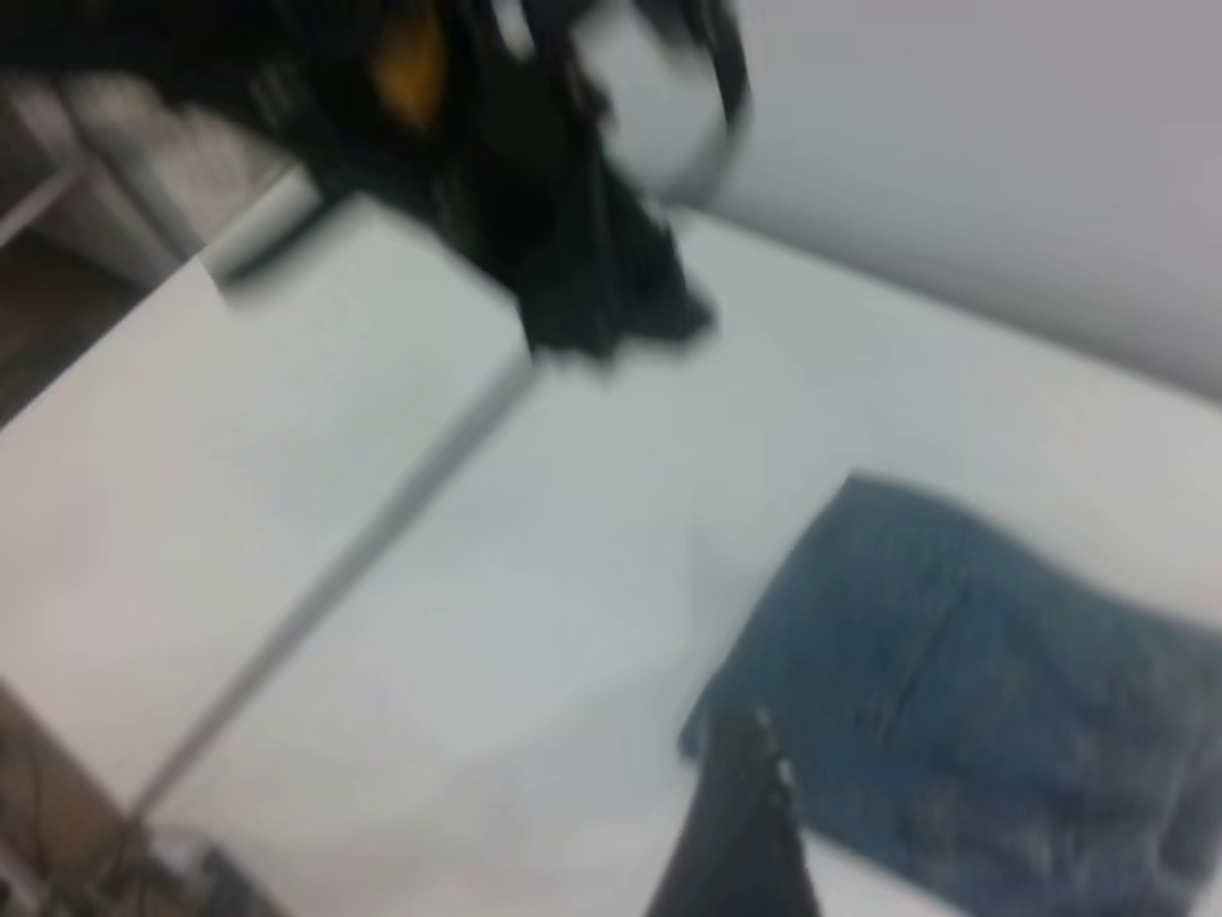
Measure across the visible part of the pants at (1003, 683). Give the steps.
True size ~ 19.6 cm
Edge pixels: (908, 880), (1059, 569)
Apparent size = sqrt((1059 - 908)**2 + (880 - 569)**2) = 346 px
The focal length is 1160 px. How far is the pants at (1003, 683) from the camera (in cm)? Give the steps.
Distance = focal length * true size / apparent size = 1160 * 19.6 / 346 = 65.7 cm
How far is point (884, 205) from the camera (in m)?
0.84
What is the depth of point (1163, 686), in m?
0.60
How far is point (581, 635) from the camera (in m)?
0.74
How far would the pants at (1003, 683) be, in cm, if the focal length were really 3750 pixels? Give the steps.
Distance = focal length * true size / apparent size = 3750 * 19.6 / 346 = 212.4 cm
